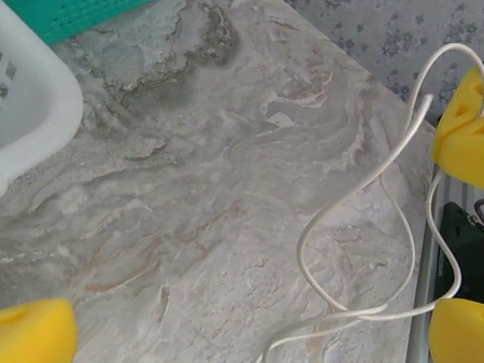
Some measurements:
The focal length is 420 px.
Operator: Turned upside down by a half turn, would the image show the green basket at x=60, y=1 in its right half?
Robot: yes
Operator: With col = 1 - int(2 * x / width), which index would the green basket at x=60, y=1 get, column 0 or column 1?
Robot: column 1
